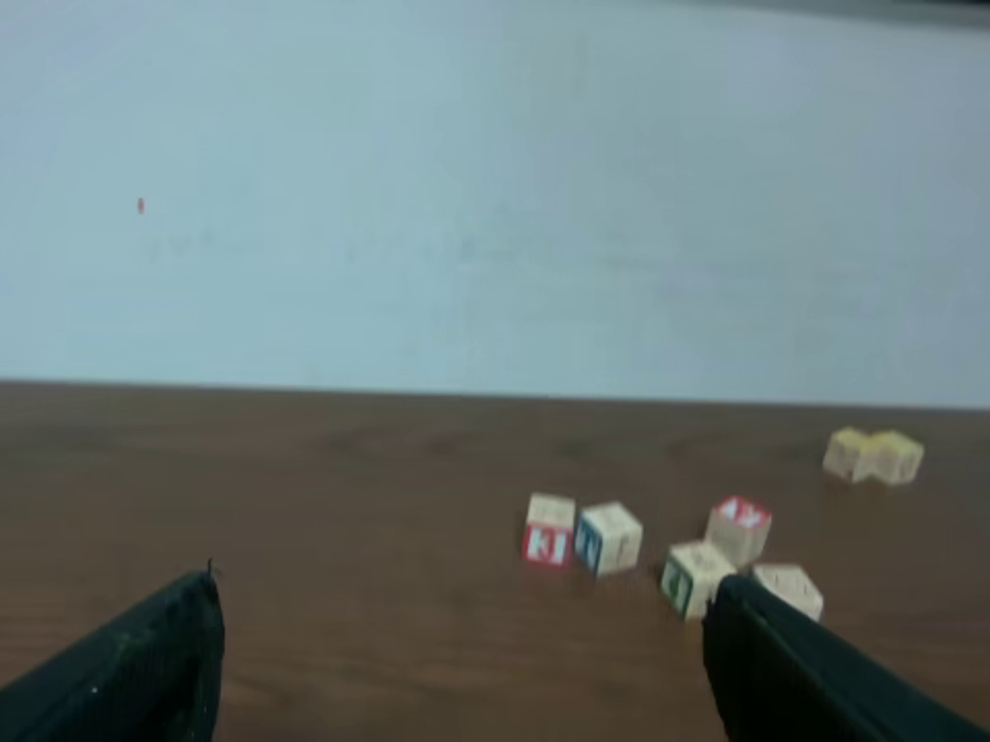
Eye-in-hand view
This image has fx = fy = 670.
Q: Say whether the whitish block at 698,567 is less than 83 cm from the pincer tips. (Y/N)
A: Y
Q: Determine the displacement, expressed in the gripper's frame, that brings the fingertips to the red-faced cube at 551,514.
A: right by 5.4 cm; down by 19.8 cm; forward by 27.5 cm
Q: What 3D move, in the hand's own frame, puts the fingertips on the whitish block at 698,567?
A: right by 13.5 cm; down by 20.3 cm; forward by 23.0 cm
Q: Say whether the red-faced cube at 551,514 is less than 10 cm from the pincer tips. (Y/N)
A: N
